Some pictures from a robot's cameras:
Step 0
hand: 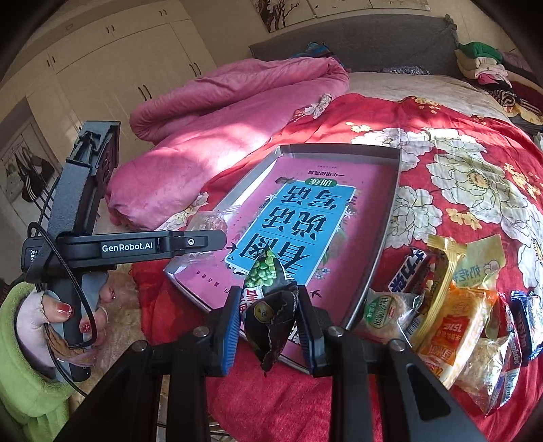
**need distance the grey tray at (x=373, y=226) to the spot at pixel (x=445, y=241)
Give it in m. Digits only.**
0.089

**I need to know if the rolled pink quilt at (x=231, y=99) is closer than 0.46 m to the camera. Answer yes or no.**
no

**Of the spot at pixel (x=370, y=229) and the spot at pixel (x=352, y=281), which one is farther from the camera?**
spot at pixel (x=370, y=229)

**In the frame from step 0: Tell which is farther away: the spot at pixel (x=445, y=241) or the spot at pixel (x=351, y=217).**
spot at pixel (x=351, y=217)

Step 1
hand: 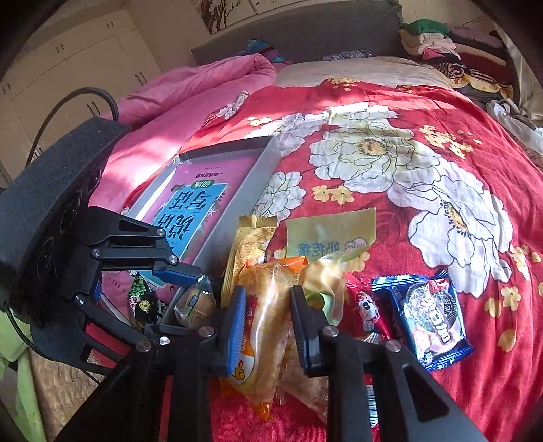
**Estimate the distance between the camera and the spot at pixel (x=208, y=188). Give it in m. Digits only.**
0.297

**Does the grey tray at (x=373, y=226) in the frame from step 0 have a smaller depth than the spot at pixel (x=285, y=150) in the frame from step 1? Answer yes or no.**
yes

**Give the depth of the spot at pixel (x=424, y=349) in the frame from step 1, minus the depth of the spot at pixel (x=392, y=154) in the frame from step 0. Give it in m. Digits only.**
-0.171

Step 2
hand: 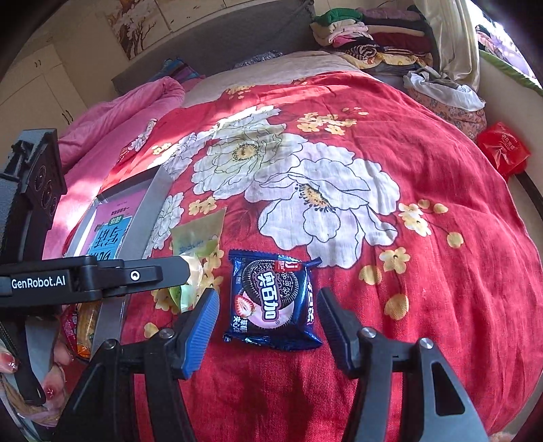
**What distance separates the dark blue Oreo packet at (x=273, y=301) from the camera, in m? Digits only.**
0.129

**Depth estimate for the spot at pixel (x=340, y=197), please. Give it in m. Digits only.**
0.175

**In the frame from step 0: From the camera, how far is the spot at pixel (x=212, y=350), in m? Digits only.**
0.070

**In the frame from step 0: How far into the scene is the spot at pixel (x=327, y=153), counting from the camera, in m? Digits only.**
0.325

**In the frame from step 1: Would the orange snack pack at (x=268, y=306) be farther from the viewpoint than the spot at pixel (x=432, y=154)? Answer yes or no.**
no

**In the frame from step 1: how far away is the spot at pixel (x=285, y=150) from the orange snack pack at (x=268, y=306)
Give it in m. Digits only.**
0.255

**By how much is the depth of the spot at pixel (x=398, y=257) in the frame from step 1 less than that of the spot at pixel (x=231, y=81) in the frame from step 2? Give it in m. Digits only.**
0.673

